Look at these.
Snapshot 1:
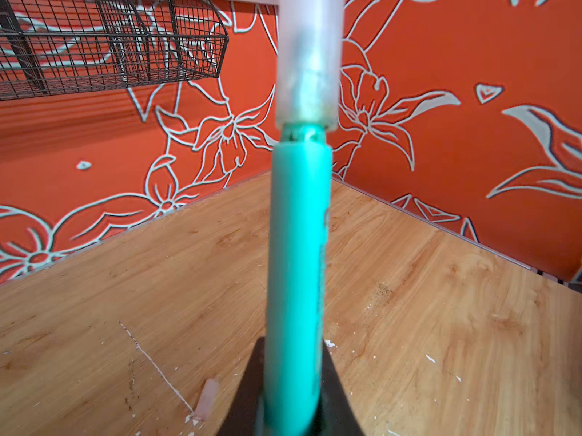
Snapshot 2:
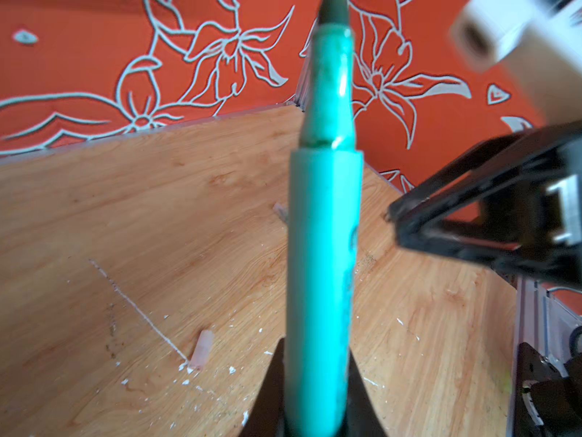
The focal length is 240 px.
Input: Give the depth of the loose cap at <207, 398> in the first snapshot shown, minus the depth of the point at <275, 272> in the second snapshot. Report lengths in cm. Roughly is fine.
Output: -9 cm.
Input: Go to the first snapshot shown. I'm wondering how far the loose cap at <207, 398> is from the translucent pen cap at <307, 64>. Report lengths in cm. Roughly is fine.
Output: ~34 cm.
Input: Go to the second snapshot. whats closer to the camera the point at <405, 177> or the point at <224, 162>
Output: The point at <224, 162>.
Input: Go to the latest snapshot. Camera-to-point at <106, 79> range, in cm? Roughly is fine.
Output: ~40 cm.
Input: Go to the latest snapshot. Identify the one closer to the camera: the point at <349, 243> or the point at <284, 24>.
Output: The point at <349, 243>.
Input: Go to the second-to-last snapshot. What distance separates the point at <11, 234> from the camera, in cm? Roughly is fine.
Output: ~39 cm.
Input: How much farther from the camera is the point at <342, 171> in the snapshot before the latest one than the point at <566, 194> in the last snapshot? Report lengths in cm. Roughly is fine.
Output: 68 cm.
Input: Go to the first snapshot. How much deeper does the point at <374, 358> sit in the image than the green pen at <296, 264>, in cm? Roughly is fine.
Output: ~28 cm.
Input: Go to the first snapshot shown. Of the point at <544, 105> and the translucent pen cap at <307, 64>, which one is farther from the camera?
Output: The point at <544, 105>.
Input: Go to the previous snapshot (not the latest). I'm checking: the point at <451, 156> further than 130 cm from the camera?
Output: No.
